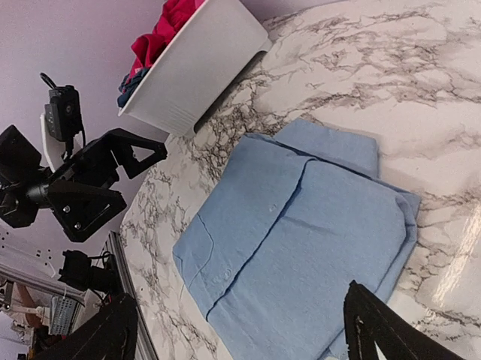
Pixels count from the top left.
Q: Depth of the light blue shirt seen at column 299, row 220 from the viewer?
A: approximately 242mm
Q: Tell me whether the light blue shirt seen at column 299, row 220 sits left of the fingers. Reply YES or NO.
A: NO
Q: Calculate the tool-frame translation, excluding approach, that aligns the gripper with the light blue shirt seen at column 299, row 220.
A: right by 62mm, down by 55mm
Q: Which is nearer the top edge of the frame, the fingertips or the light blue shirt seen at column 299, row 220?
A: the light blue shirt seen at column 299, row 220
